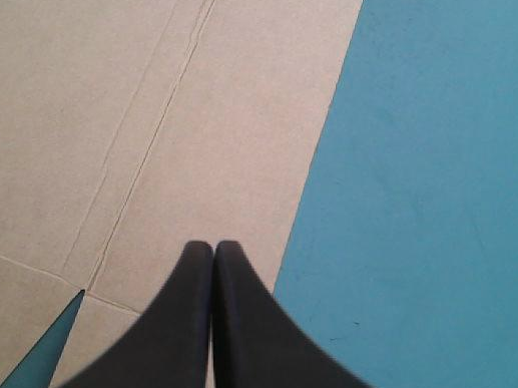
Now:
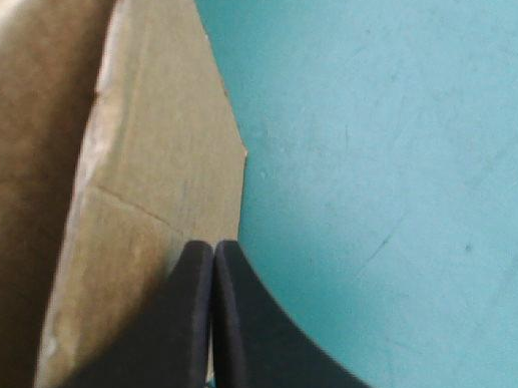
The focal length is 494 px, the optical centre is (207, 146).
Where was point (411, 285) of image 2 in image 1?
[258, 34]
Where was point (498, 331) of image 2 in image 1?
[312, 59]
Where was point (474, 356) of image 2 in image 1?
[300, 74]
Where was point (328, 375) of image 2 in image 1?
on the gripper
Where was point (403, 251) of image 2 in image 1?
[251, 14]
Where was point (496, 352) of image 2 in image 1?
[312, 71]
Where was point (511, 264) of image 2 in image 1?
[315, 20]
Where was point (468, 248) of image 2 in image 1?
[289, 11]
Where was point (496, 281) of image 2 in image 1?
[307, 30]
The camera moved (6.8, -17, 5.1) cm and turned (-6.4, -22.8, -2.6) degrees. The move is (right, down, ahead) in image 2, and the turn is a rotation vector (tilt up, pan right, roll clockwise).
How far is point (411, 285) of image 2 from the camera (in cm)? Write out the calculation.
Same point in image 1: (258, 34)
Lens distortion: small
Corrected for the turn = (258, 34) rotated by (6.4, 22.8, 2.6) degrees = (491, -39)
Parallax in y = -39 - 285 = -324 px
Pixels from centre = -39 - 146 = -185 px
Depth = (focal length * move down - pixels from centre * move ahead) / parallax = (494 * (-17) - (-185) * 5.1) / (-324) = (-8398 - (-943.5)) / (-324) = -7454.5 / (-324) = 23.0 cm
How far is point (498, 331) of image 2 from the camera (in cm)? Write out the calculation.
Same point in image 1: (312, 59)
Lens distortion: small
Corrected for the turn = (312, 59) rotated by (6.4, 22.8, 2.6) degrees = (565, -12)
Parallax in y = -12 - 331 = -343 px
Pixels from centre = -12 - 146 = -158 px
Depth = (focal length * move down - pixels from centre * move ahead) / parallax = (494 * (-17) - (-158) * 5.1) / (-343) = (-8398 - (-805.8)) / (-343) = -7592.2 / (-343) = 22.1 cm
